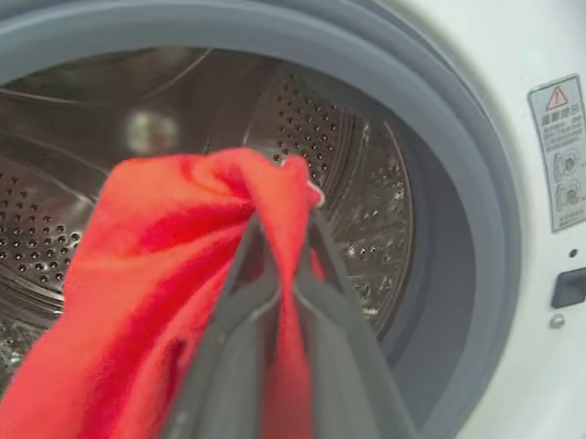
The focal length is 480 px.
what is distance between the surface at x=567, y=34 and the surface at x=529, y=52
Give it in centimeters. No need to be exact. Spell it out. Two centimetres
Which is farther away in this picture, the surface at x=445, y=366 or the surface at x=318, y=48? The surface at x=445, y=366
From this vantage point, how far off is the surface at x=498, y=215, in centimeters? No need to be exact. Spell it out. Twenty-three centimetres
